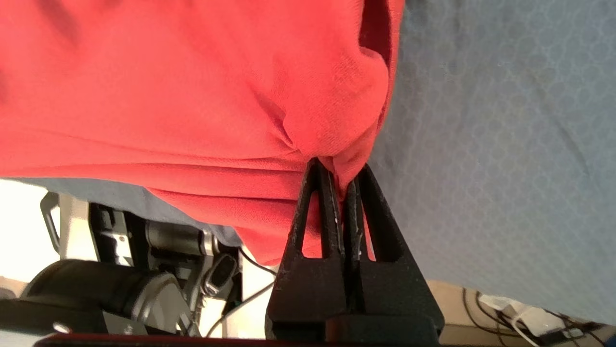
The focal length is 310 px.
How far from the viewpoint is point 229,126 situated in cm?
13.4

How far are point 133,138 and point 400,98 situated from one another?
5.00 inches

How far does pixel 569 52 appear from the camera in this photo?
0.122m

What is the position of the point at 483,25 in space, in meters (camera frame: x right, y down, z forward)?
(0.070, -0.060, 0.124)

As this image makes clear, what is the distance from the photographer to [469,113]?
0.137 m

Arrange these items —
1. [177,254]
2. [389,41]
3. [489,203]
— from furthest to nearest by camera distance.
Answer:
[177,254] > [489,203] > [389,41]

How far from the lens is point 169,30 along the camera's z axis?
122 millimetres

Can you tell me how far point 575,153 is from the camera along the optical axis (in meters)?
0.137

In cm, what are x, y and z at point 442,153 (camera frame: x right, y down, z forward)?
(6.3, -1.0, 14.6)

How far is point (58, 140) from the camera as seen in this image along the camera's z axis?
6.52 inches

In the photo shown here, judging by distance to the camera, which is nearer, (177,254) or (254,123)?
(254,123)

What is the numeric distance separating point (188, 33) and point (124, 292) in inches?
17.95

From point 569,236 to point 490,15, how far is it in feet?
0.376

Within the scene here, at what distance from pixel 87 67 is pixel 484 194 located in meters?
0.194

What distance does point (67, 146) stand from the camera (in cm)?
16.7

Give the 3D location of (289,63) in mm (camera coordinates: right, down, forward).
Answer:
(-7, -40, 111)

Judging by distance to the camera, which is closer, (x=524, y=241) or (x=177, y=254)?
(x=524, y=241)

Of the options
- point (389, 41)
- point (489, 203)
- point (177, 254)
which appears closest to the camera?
point (389, 41)

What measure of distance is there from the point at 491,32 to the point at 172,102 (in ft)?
0.451

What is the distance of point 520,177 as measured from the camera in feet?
0.476

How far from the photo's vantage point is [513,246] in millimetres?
161

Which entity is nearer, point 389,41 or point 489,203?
point 389,41
